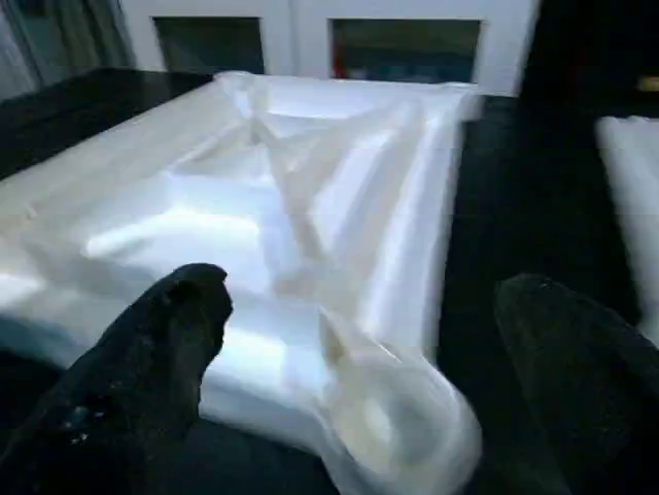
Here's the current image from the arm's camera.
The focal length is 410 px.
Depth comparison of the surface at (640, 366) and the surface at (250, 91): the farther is the surface at (250, 91).
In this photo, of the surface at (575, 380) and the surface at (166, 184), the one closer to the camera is the surface at (575, 380).
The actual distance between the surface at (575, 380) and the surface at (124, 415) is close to 7 cm.
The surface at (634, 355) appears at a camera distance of 6 cm.
